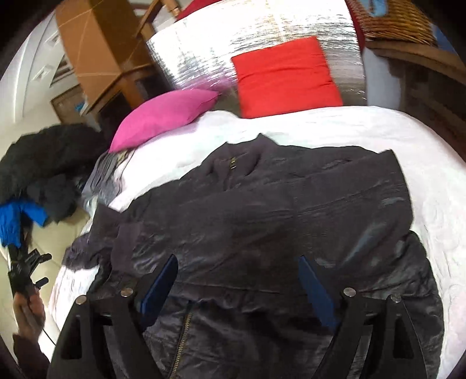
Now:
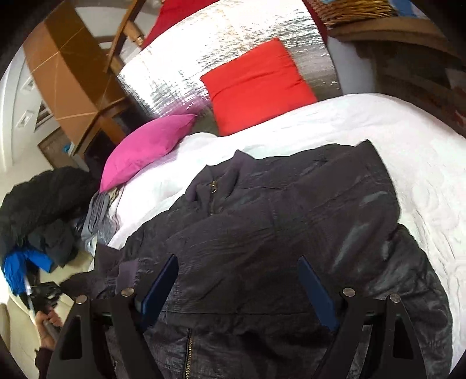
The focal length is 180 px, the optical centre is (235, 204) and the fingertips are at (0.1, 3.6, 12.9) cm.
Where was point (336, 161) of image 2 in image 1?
[360, 162]
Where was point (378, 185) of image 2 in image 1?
[397, 191]
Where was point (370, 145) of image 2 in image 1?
[393, 154]
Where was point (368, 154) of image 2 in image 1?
[390, 163]
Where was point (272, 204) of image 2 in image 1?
[293, 189]
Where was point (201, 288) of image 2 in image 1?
[212, 259]
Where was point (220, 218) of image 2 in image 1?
[237, 194]
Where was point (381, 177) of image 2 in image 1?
[399, 185]
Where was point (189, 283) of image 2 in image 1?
[199, 252]
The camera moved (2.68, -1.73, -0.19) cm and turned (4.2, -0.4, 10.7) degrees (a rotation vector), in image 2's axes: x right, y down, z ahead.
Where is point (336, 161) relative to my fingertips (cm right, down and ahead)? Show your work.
In image 1: (360, 162)
Lens distortion: too large to triangulate
Depth by eye ~ 20.2 cm
Right of the camera ~ 13.1 cm
Down from the camera ~ -5.7 cm
Offset = (right, down, depth) - fingertips = (13.1, -5.7, 20.2) - (0.1, 3.6, 12.9) = (13.0, -9.3, 7.3) cm
Between the fingers? no
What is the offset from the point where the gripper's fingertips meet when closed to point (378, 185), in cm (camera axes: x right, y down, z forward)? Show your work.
In image 1: (397, 191)
Lens distortion: too large to triangulate
Depth by eye ~ 13.9 cm
Right of the camera ~ 14.5 cm
Down from the camera ~ -2.0 cm
Offset = (right, down, depth) - fingertips = (14.5, -2.0, 13.9) - (0.1, 3.6, 12.9) = (14.4, -5.6, 1.0) cm
Between the fingers? no
